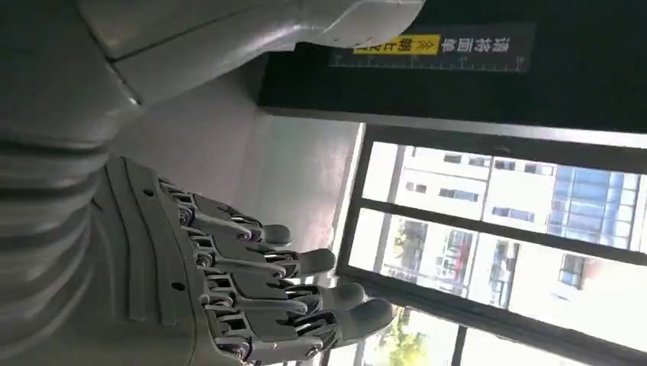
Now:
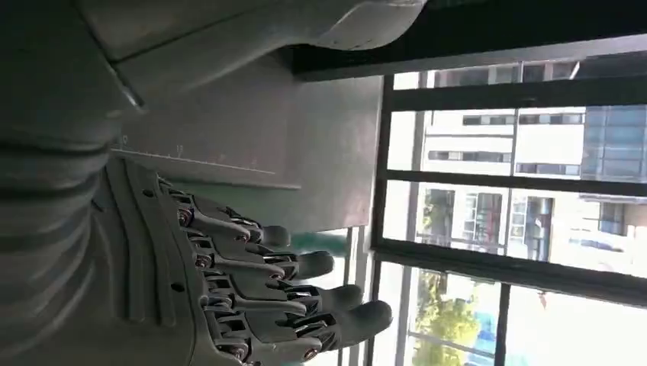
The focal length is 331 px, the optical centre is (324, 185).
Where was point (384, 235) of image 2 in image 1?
[351, 264]
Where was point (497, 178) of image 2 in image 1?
[467, 221]
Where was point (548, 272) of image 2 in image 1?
[506, 320]
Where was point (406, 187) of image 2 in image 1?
[379, 217]
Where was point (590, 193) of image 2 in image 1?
[553, 244]
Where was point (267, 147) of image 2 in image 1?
[218, 179]
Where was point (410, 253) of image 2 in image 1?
[375, 284]
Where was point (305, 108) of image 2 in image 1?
[268, 141]
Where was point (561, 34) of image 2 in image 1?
[515, 113]
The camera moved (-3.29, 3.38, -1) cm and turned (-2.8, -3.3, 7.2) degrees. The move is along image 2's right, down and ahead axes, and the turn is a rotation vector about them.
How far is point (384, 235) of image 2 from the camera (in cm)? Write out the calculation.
Match in image 1: (351, 264)
Lens distortion: small
With the camera's turn undone = (351, 264) rotated by (2.8, 3.3, -7.2) degrees = (379, 242)
Disparity in y = 242 - 235 = 7 px, too small to triangulate
Depth by eye ~ 250.7 cm
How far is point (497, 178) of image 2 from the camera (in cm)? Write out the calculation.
Match in image 1: (467, 221)
Lens distortion: small
With the camera's turn undone = (467, 221) rotated by (2.8, 3.3, -7.2) degrees = (492, 186)
Disparity in y = 186 - 178 = 8 px, too small to triangulate
Depth by eye ~ 228.3 cm
